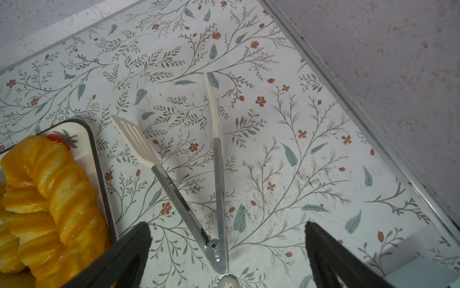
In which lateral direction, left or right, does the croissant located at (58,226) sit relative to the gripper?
Left.

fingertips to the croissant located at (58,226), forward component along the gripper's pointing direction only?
Roughly 7 cm.

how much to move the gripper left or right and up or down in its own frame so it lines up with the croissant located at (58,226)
Left by 21 cm, then down by 9 cm.

